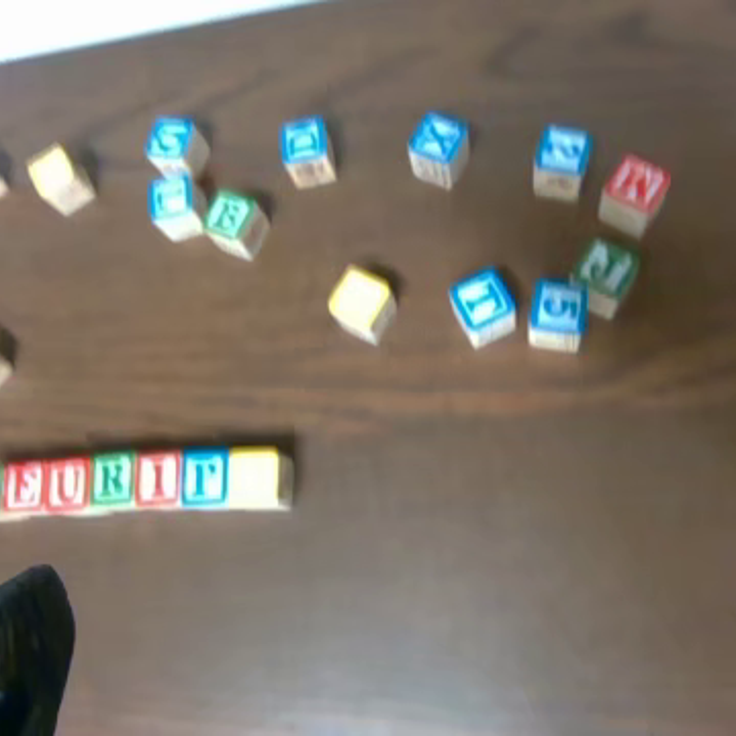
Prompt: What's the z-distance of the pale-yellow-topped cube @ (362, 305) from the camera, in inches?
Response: 16.0

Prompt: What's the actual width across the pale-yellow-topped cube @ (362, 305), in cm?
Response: 4.1

